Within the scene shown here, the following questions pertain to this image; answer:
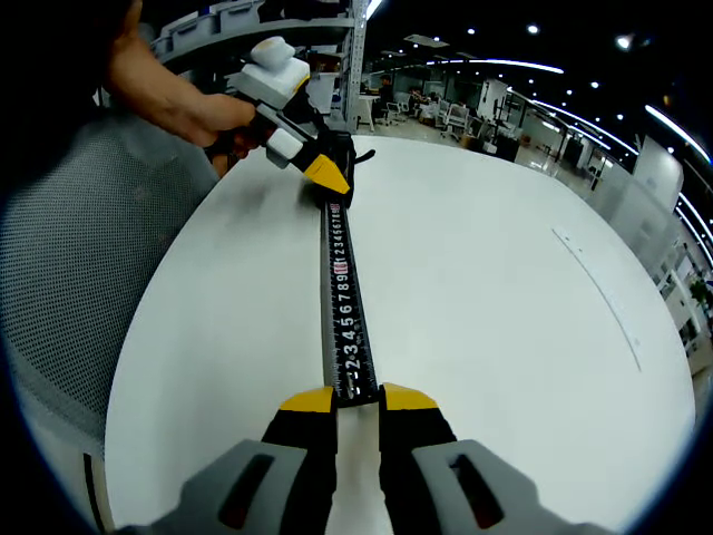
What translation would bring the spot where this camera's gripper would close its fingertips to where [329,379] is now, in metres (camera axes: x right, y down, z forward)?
(-0.022, -0.001, 0.002)

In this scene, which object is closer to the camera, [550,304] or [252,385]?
[252,385]

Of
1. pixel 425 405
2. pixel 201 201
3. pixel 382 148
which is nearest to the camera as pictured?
pixel 425 405

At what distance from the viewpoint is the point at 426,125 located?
14.739 feet

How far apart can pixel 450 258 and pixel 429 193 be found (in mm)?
151

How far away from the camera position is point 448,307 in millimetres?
184

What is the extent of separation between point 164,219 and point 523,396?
0.425 m

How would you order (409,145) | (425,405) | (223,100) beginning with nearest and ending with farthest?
(425,405)
(223,100)
(409,145)

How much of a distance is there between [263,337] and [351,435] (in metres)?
0.088

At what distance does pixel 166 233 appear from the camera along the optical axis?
0.748 feet

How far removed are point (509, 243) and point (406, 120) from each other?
5646 mm

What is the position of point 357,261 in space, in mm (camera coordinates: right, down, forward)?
(-3, -13, 213)

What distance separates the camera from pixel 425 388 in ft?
0.445

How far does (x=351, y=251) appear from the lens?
0.676ft

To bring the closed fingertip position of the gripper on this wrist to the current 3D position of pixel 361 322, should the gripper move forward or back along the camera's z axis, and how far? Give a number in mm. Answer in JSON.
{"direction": "forward", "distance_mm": 27}

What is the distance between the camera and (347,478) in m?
0.093

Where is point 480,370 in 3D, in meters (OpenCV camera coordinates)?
(0.087, 0.068, 0.145)

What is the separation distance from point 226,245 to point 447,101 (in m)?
5.673

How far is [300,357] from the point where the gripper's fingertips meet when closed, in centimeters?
4.9

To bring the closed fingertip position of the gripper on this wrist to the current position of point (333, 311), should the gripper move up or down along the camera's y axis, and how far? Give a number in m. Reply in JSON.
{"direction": "up", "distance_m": 0.038}

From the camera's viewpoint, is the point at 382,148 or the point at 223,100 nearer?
the point at 223,100

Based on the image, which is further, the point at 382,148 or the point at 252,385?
the point at 382,148

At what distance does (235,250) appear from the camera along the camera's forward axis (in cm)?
21.2

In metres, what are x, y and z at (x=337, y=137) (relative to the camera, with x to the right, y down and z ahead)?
(-0.027, -0.159, 0.237)

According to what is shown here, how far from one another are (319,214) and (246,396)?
207 mm

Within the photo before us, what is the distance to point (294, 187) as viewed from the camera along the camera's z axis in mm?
314

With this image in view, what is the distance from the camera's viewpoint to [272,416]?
0.377 ft
